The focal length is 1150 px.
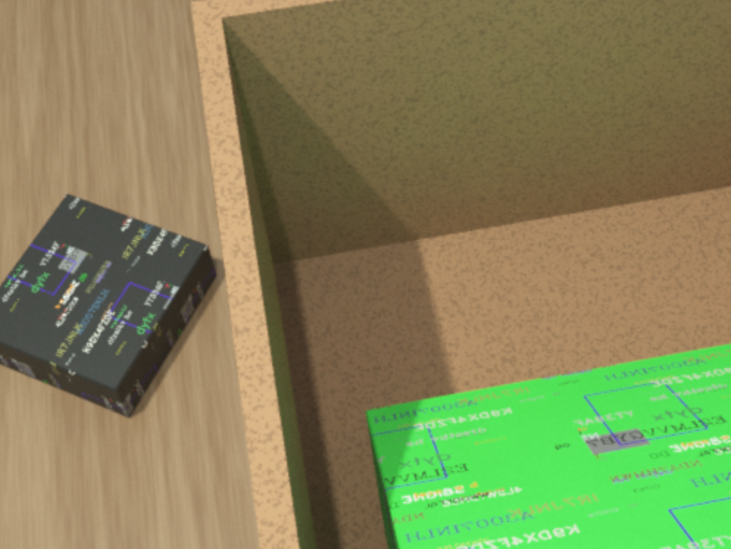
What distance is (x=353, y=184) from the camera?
522mm

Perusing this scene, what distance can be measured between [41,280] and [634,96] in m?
0.28

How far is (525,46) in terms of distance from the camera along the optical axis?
46.5 cm

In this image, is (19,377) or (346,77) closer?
(346,77)

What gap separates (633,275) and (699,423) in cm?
14.8

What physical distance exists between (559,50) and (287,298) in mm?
177

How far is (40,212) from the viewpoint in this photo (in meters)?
0.59

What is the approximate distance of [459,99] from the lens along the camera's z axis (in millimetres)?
485

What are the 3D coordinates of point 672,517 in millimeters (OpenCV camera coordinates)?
(95, 75, 356)

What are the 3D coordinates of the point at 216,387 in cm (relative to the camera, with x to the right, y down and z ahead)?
(-6.8, 5.2, 53.3)

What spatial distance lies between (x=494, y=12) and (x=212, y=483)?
0.769ft

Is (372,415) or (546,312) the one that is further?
(546,312)

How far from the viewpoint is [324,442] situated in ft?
1.68

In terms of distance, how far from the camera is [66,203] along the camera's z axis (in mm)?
559

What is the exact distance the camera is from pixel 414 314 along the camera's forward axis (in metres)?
0.55

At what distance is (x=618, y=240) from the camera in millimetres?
563

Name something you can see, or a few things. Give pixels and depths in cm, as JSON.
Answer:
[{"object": "box", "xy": [96, 303], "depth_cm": 52.7}]
